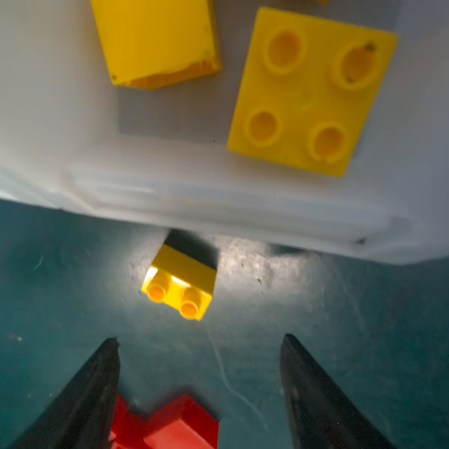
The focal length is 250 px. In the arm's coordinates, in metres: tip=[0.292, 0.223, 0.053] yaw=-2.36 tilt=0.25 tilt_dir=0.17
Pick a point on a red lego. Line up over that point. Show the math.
Red lego: pixel (181, 426)
Spot straight below the gripper: (203, 315)
Gap right in the image ~ -0.013 m
Gap up in the image ~ -0.086 m
Image right, in the arm's axes = (cos(yaw), sin(yaw)) = (cos(-2.36), sin(-2.36)) = (-0.710, -0.704)
Image up, in the arm's axes = (-sin(yaw), cos(yaw)) = (0.704, -0.710)
Move = gap right * image right + gap up * image up = -0.013 * (-0.710, -0.704) + (-0.086) * (0.704, -0.710) = (-0.051, 0.070) m
New position = tip + move = (0.292, 0.223) + (-0.051, 0.070) = (0.241, 0.293) m
Distance to move = sqrt((-0.051)**2 + 0.070**2) = 0.087 m
Lined up before moving (within 0.02 m)? 0.087 >= 0.02, so no
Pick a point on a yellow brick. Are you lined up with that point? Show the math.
Yellow brick: pixel (315, 67)
Spot straight below the gripper: (203, 315)
Gap right in the image ~ 0.030 m
Gap up in the image ~ 0.091 m
Image right, in the arm's axes = (cos(yaw), sin(yaw)) = (cos(-2.36), sin(-2.36)) = (-0.710, -0.704)
Image up, in the arm's axes = (-sin(yaw), cos(yaw)) = (0.704, -0.710)
Move = gap right * image right + gap up * image up = 0.030 * (-0.710, -0.704) + 0.091 * (0.704, -0.710) = (0.043, -0.086) m
New position = tip + move = (0.292, 0.223) + (0.043, -0.086) = (0.335, 0.137) m
Distance to move = sqrt(0.043**2 + (-0.086)**2) = 0.096 m
Lined up (within 0.02 m)? 0.096 >= 0.02, so no
